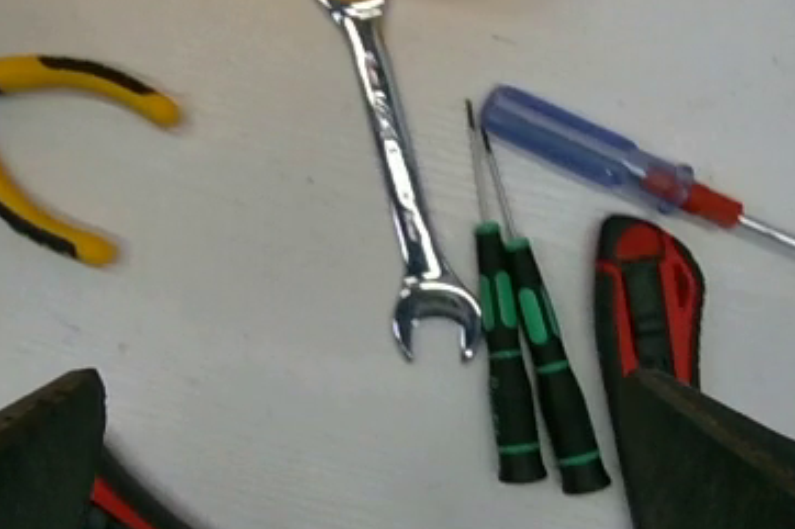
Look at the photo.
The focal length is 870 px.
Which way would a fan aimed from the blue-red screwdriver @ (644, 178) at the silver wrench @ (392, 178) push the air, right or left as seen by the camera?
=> left
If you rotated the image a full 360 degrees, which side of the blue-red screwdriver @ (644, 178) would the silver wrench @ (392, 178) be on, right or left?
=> left
